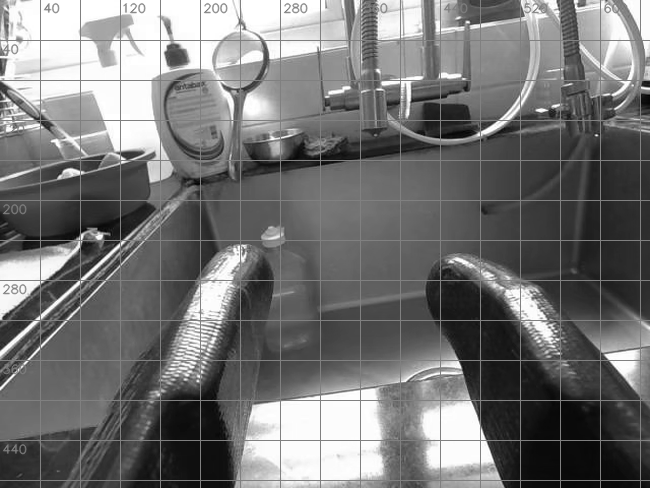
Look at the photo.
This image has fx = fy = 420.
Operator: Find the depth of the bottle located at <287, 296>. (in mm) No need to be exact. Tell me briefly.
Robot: The camera is 532 mm from the bottle located at <287, 296>.
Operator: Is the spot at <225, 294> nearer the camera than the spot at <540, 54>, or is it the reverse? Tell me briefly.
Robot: The spot at <225, 294> is nearer the lens.
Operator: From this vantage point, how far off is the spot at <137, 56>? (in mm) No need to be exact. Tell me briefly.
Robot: 517 mm, roughly.
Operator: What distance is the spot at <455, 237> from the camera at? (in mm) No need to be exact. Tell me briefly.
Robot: It's about 579 mm away.
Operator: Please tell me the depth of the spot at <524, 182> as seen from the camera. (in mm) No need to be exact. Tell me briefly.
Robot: 549 mm or so.
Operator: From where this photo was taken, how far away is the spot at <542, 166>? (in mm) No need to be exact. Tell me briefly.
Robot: Close to 540 mm.
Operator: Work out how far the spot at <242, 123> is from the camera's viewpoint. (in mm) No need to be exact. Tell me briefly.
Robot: Close to 544 mm.
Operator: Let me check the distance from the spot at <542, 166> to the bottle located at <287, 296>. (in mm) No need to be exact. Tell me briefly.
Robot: Close to 378 mm.
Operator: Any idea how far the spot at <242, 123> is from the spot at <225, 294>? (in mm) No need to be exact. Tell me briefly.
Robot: It's about 509 mm.
